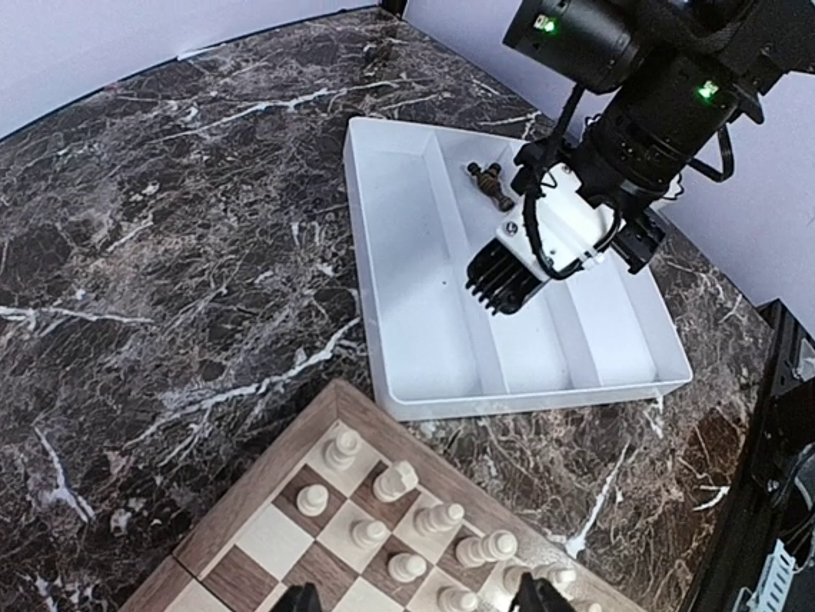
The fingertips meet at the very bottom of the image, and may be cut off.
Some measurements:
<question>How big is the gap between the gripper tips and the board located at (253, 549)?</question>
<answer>17.0 cm.</answer>
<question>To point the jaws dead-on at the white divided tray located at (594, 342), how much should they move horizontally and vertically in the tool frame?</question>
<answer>Right 15.2 cm; down 7.0 cm.</answer>
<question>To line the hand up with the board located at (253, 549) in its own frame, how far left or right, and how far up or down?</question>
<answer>Left 8.3 cm; down 10.4 cm.</answer>
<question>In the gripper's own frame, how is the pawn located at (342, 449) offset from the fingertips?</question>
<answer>Left 3.9 cm; down 7.2 cm; forward 15.5 cm.</answer>
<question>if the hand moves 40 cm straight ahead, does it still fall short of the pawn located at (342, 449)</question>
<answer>No.</answer>
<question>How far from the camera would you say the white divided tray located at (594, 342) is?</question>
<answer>39.3 cm.</answer>
